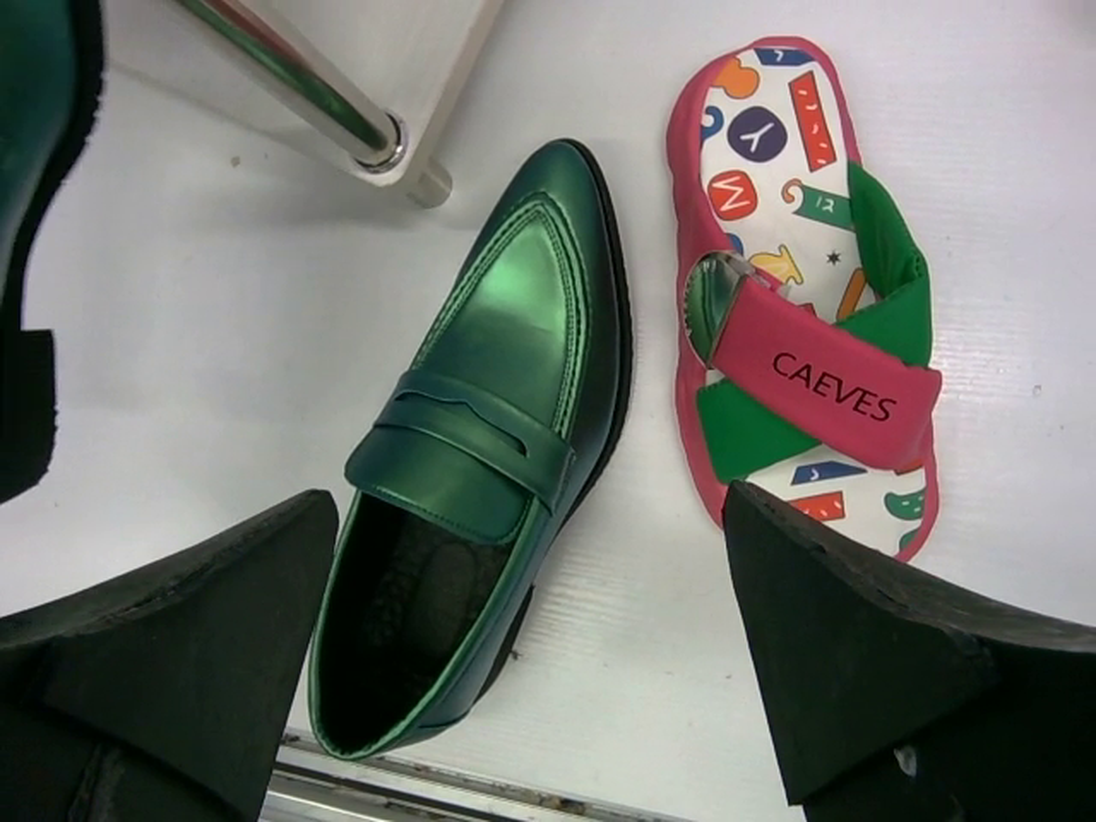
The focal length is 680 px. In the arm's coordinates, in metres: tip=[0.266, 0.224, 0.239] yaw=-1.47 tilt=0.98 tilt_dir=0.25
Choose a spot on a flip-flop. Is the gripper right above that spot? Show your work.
Flip-flop: pixel (809, 386)
Spot straight below the gripper: (635, 486)
Offset right in the image ~ 0.076 m
Offset up in the image ~ 0.039 m
Image right, in the arm's axes = (cos(yaw), sin(yaw)) = (cos(-1.47), sin(-1.47)) = (0.101, -0.995)
Image up, in the arm's axes = (-sin(yaw), cos(yaw)) = (0.995, 0.101)
Move = offset right * image right + offset up * image up = 0.076 * (0.101, -0.995) + 0.039 * (0.995, 0.101) = (0.046, -0.072) m
Goal = tip + move = (0.266, 0.224) + (0.046, -0.072) = (0.312, 0.152) m
Distance to move = sqrt(0.046**2 + (-0.072)**2) = 0.085 m
Lined up (within 0.02 m)? 0.085 >= 0.02, so no
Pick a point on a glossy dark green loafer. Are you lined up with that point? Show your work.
Glossy dark green loafer: pixel (492, 437)
Spot straight below the gripper: (635, 486)
Offset right in the image ~ -0.053 m
Offset up in the image ~ 0.023 m
Image right, in the arm's axes = (cos(yaw), sin(yaw)) = (cos(-1.47), sin(-1.47)) = (0.101, -0.995)
Image up, in the arm's axes = (-sin(yaw), cos(yaw)) = (0.995, 0.101)
Move = offset right * image right + offset up * image up = -0.053 * (0.101, -0.995) + 0.023 * (0.995, 0.101) = (0.018, 0.055) m
Goal = tip + move = (0.266, 0.224) + (0.018, 0.055) = (0.284, 0.279) m
Distance to move = sqrt(0.018**2 + 0.055**2) = 0.058 m
Lined up (within 0.02 m)? 0.058 >= 0.02, so no
